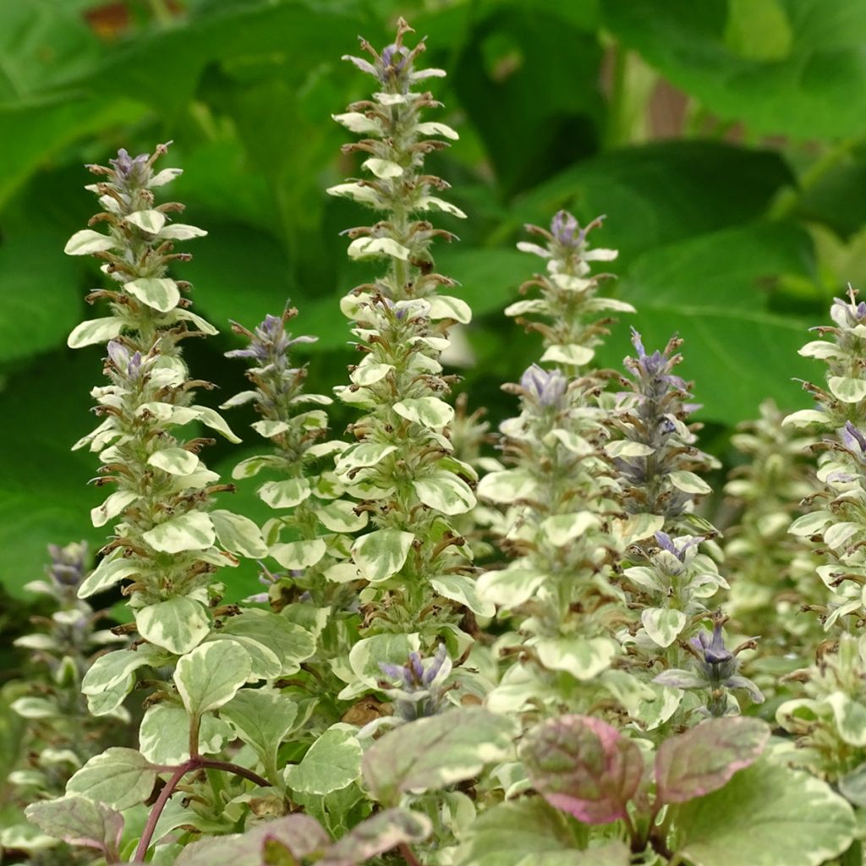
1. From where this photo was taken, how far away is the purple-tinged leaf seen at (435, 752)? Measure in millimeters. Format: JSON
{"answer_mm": 320}
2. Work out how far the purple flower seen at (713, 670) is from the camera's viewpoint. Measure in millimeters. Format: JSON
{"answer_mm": 369}
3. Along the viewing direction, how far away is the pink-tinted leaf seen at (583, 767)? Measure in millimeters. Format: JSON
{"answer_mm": 323}
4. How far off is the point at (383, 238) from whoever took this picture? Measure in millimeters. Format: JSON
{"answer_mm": 385}
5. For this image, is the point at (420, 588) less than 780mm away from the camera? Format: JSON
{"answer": true}
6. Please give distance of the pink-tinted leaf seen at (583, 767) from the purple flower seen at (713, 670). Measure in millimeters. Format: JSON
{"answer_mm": 59}
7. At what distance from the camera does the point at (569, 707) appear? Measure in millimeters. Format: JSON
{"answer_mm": 338}
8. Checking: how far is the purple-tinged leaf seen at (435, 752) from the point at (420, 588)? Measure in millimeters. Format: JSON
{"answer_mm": 79}
